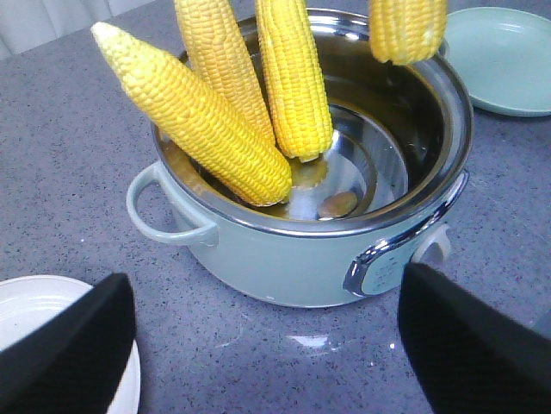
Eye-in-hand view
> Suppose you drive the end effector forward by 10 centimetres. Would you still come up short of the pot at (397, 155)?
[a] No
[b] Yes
b
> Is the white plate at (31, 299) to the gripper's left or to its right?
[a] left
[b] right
a
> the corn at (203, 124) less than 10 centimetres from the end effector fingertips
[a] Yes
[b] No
b
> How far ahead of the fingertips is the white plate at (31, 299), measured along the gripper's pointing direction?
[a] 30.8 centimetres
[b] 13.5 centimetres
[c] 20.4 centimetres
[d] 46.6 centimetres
c
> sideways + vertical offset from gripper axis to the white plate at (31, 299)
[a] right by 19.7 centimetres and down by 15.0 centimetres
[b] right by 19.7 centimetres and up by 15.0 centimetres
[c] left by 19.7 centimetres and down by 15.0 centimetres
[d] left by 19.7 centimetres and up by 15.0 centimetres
c
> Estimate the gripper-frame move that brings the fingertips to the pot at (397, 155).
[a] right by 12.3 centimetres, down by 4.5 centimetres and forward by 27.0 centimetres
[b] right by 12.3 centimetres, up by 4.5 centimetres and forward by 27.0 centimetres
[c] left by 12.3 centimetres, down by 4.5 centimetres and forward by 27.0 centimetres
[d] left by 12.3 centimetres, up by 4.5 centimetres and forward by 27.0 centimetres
a
